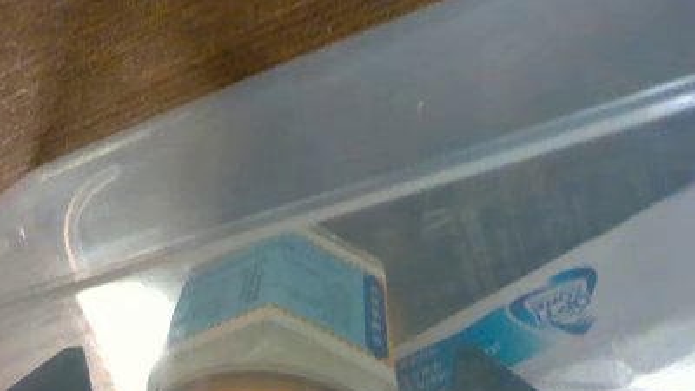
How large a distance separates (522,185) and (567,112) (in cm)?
1.6

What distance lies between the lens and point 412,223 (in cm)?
11.9

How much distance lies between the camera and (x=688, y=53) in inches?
4.15

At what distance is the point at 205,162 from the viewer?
4.48 inches

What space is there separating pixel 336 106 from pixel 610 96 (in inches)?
1.98

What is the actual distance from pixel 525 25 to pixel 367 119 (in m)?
0.03

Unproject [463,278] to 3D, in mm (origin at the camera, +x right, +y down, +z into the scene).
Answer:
(24, 18, 125)

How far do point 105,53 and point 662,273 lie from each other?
4.21 inches

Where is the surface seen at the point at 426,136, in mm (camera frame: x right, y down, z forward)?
(15, -12, 112)

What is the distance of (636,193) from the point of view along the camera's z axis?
0.12 metres

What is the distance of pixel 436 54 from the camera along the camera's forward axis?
105 mm

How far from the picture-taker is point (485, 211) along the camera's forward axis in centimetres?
11.7

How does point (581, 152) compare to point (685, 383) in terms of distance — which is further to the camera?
point (581, 152)

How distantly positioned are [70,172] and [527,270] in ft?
0.33

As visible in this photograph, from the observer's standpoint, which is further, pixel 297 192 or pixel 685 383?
pixel 297 192

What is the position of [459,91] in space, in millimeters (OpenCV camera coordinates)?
(21, -20, 108)

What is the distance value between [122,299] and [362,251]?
0.188ft

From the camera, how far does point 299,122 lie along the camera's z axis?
0.11 meters

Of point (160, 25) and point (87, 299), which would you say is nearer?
point (160, 25)

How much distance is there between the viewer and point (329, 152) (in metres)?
0.11

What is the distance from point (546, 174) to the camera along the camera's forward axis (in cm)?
11.4
